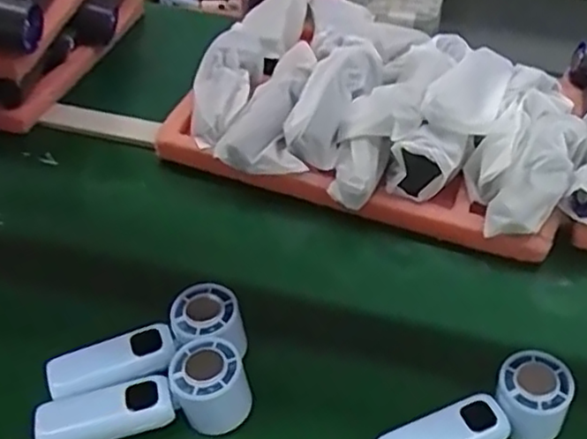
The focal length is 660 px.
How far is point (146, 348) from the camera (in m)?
0.513
